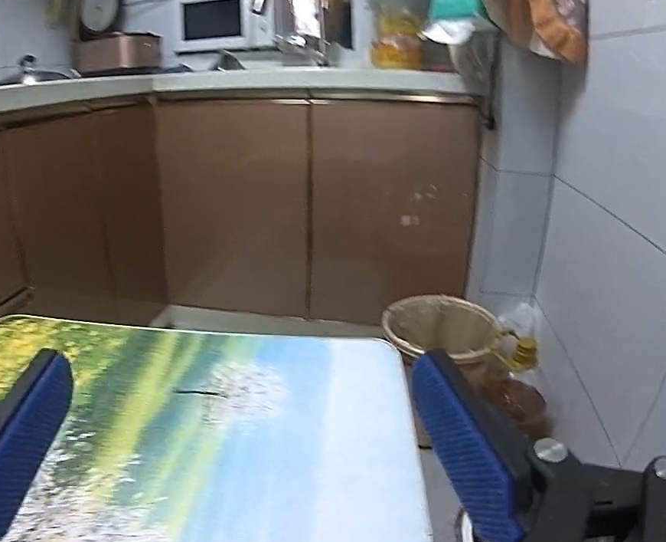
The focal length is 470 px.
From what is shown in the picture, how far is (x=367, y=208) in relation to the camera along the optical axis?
4.105ft

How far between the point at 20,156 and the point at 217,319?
2.769ft

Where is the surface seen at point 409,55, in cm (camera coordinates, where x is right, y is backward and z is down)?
(29.1, -150.2, -73.1)

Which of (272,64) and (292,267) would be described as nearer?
(292,267)

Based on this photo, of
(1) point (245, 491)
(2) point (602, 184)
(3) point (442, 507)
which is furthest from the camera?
(3) point (442, 507)

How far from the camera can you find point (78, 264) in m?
0.93

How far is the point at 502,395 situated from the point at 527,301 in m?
0.33

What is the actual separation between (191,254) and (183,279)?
9.3 cm

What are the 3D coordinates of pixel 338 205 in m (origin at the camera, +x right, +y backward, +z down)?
(0.017, -1.254, -0.175)

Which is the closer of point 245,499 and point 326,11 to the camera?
point 245,499

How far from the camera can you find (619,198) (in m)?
0.68

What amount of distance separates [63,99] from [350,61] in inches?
43.11

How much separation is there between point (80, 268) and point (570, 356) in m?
1.06

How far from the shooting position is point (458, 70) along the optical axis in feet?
3.40

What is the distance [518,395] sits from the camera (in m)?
0.87

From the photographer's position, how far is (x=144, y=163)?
3.878 ft

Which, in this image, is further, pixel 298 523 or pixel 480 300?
pixel 480 300

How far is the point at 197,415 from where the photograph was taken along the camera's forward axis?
46.3 centimetres

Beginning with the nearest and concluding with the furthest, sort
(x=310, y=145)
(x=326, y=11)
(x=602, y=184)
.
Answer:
(x=602, y=184), (x=310, y=145), (x=326, y=11)

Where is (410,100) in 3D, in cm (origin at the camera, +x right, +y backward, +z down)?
(20.8, -112.7, -42.2)

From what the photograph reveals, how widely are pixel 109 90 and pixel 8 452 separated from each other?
1.09 metres

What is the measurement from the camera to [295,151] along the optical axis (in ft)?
3.97

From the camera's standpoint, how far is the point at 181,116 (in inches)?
47.18
